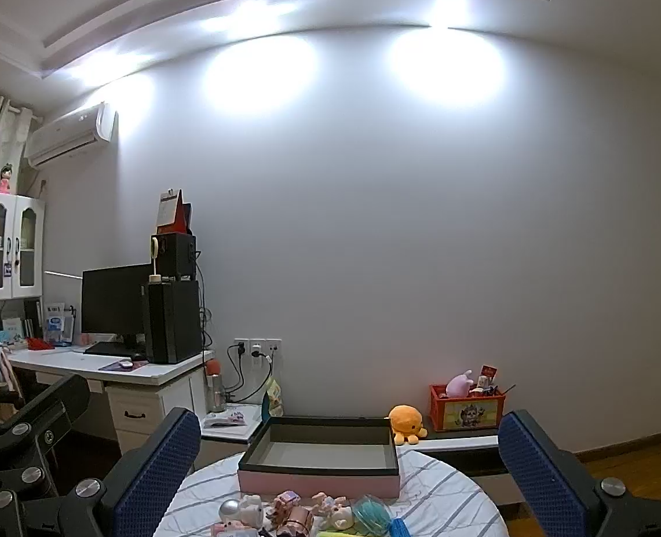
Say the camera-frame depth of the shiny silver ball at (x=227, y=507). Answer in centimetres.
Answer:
~43.0 cm
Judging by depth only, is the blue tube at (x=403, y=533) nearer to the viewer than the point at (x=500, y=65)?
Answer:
yep
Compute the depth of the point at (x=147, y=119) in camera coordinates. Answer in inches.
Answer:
~75.1 in
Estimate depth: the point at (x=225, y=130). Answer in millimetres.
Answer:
~1825 mm
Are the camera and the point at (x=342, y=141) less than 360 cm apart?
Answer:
yep
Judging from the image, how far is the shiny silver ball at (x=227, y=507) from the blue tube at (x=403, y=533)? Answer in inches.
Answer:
~10.3 in
